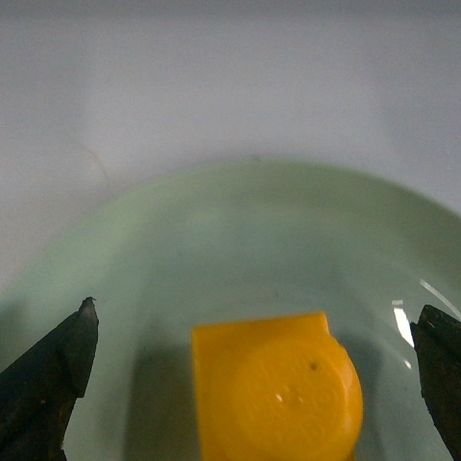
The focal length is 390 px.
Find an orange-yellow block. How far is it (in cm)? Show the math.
Pixel: (279, 391)
Edges: (196, 395), (359, 385)
Size in the image = sqrt((359 - 196)^2 + (395 - 385)^2) = 163 px
Physical size: about 3.6 cm
Distance from the camera = focal length * physical size / size in the image = 390 * 3.6 / 163 = 8.6 cm
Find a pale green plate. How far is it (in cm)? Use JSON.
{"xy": [250, 239], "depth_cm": 13.0}
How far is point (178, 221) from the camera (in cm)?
12.7
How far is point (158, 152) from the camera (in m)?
0.15
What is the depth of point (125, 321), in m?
0.12
